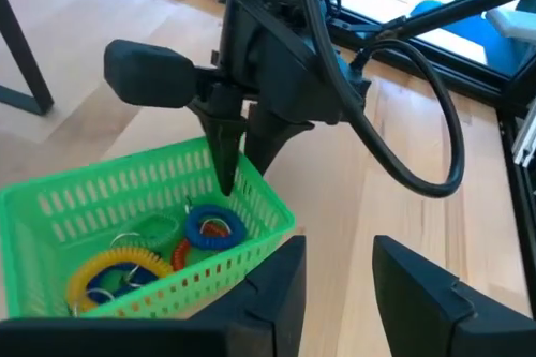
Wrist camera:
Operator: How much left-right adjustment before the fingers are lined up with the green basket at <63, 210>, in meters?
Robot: Left by 0.170 m
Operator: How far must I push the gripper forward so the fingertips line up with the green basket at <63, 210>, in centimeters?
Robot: 11.1 cm
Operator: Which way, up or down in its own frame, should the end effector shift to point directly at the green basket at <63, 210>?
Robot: Down
